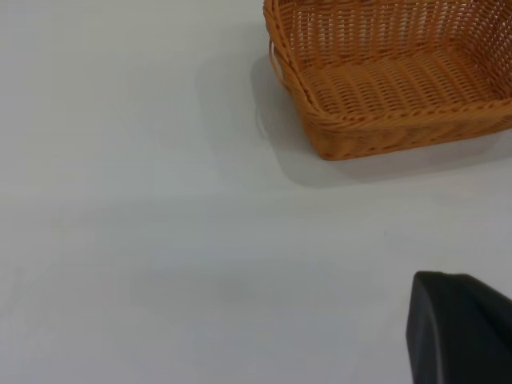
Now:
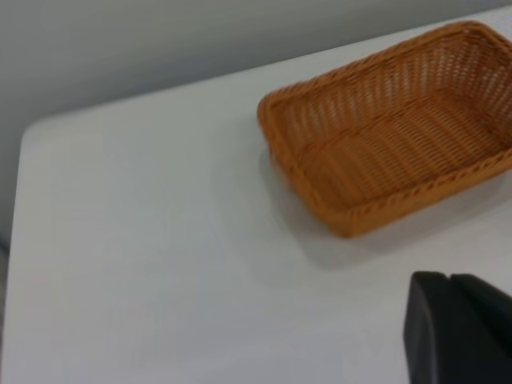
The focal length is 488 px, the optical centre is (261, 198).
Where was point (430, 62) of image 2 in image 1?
[451, 4]
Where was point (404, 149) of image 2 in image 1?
[405, 88]
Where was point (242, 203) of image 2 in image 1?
[225, 99]
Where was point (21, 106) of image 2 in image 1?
out of view
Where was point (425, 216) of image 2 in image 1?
[414, 150]
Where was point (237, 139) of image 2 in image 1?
[234, 36]
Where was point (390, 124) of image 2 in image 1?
[395, 61]
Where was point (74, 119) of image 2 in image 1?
out of view
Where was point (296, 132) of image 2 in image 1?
[299, 42]
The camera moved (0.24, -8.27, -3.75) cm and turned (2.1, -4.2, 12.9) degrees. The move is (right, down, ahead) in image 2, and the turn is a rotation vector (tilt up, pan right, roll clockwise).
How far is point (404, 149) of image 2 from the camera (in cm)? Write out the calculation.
Same point in image 1: (405, 88)
Lens distortion: small
Without the rotation = (405, 88) rotated by (-2.1, 4.2, -12.9) degrees = (416, 71)
Parallax in y = 71 - 149 = -78 px
Pixels from centre = 71 - 198 = -127 px
Depth = (focal length * move down - pixels from centre * move ahead) / parallax = (488 * (-8.27) - (-127) * (-3.75)) / (-78) = (-4035.76 - 476.25) / (-78) = -4512.01 / (-78) = 57.8 cm
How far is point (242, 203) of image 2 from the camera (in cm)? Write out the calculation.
Same point in image 1: (225, 99)
Lens distortion: small
Without the rotation = (225, 99) rotated by (-2.1, 4.2, -12.9) degrees = (242, 124)
Parallax in y = 124 - 203 = -79 px
Pixels from centre = 124 - 198 = -74 px
Depth = (focal length * move down - pixels from centre * move ahead) / parallax = (488 * (-8.27) - (-74) * (-3.75)) / (-79) = (-4035.76 - 277.5) / (-79) = -4313.26 / (-79) = 54.6 cm
